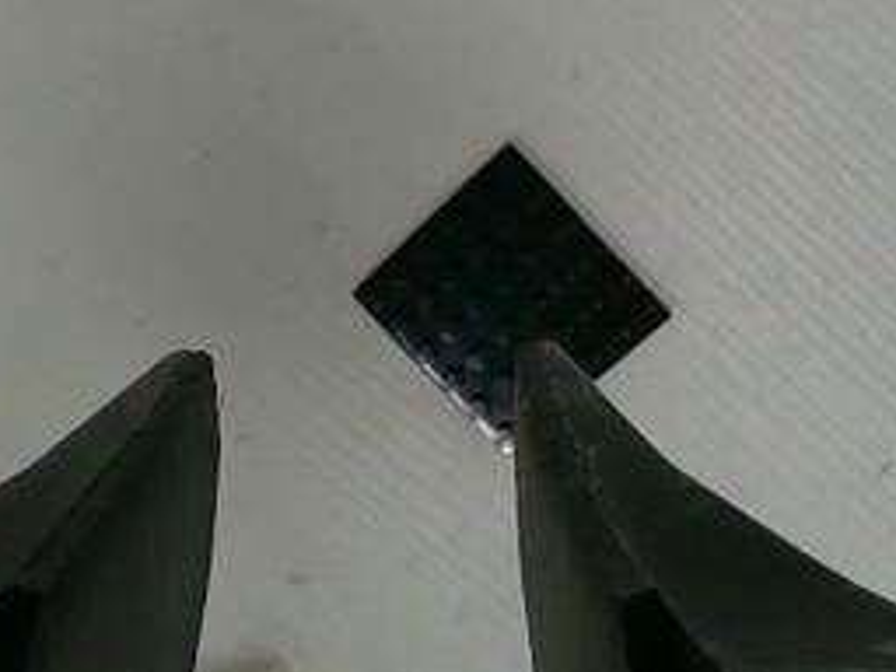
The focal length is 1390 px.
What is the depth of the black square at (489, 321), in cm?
30.2
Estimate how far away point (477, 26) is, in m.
0.277
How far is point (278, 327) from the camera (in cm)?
30.2
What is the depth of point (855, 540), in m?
0.279
